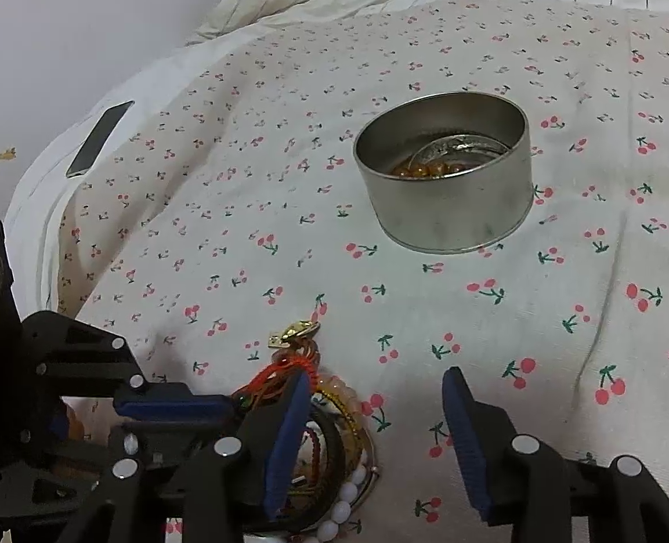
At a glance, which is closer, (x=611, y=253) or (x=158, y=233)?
(x=611, y=253)

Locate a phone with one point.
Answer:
(98,136)

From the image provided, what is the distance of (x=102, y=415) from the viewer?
0.740 feet

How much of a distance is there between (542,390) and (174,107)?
0.53 m

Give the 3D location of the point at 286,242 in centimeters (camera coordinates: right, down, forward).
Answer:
(-3.3, -2.0, 24.7)

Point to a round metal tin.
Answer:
(451, 173)

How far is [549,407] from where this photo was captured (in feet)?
0.36

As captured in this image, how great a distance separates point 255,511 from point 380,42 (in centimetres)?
51.8

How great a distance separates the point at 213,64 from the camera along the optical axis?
48.3 centimetres

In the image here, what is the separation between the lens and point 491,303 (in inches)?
5.77

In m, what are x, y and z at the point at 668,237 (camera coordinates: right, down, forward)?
(0.148, -0.018, 0.107)

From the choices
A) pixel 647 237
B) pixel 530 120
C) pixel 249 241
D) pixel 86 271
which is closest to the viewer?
pixel 647 237

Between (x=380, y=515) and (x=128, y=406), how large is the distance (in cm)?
11.9

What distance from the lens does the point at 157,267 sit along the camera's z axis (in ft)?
1.12

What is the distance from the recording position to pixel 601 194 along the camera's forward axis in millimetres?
148

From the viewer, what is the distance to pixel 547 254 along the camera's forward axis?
0.14m

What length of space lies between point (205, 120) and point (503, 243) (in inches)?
17.21

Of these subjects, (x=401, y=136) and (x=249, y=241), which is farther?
(x=249, y=241)

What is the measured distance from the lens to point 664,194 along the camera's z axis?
12.4 centimetres
